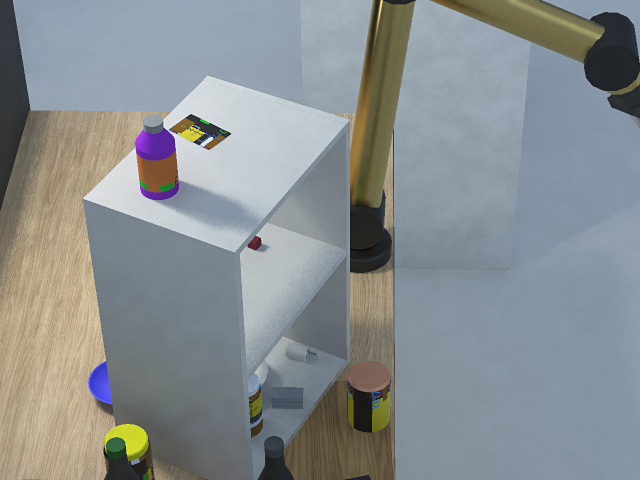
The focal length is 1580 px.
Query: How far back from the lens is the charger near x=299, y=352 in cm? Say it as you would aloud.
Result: two hundred eighty-five centimetres
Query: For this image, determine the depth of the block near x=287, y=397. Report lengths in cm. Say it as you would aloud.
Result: two hundred seventy-six centimetres
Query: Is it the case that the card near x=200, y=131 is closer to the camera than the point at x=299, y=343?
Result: yep
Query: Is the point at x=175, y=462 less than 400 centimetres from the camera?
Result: yep
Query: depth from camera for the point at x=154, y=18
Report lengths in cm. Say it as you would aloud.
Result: five hundred ten centimetres
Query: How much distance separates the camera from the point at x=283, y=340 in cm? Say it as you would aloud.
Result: two hundred ninety centimetres
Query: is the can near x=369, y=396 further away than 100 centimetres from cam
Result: yep
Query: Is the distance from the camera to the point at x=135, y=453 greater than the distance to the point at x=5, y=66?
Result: nope
